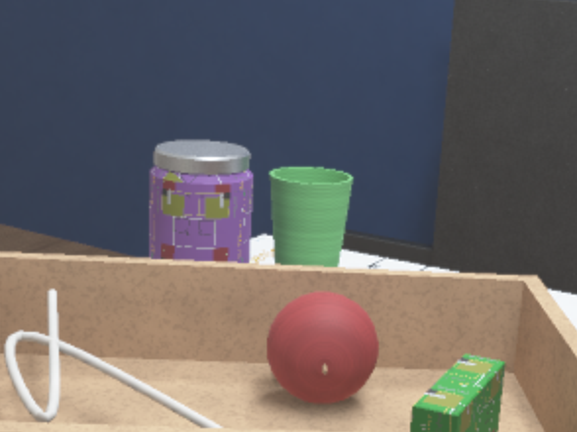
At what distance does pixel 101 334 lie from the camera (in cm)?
82.4

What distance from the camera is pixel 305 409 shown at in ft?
2.46

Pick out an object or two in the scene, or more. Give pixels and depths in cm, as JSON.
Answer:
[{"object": "jar", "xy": [201, 203], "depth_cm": 88.1}, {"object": "cup", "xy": [309, 215], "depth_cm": 93.2}]

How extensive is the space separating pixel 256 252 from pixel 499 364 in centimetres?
49.5

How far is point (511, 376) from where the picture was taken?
2.711 ft

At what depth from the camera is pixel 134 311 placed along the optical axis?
0.82 m

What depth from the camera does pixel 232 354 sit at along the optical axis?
828mm

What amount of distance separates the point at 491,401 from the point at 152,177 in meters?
0.36

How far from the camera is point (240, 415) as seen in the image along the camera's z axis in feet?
2.42

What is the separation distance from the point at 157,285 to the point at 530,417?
0.28 metres

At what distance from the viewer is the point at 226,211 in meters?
0.89

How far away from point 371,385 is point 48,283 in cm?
24.0

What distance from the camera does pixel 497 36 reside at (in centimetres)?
275.4

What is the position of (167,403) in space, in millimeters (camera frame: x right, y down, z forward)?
(-72, 112, 678)

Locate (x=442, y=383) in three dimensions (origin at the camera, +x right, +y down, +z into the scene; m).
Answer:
(0.086, 0.094, 0.632)
